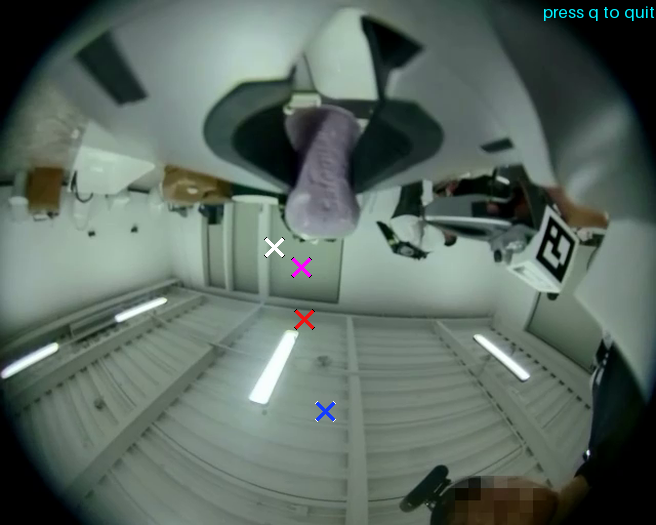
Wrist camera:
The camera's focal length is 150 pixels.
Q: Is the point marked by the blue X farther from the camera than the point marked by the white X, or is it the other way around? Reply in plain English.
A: The more distant is the point marked by the white X.
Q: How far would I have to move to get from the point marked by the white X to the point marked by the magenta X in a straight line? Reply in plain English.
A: Approximately 77 cm.
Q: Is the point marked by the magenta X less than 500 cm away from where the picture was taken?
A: Yes
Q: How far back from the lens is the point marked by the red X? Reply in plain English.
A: 309 cm from the camera.
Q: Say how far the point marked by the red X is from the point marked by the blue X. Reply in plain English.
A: roughly 193 cm
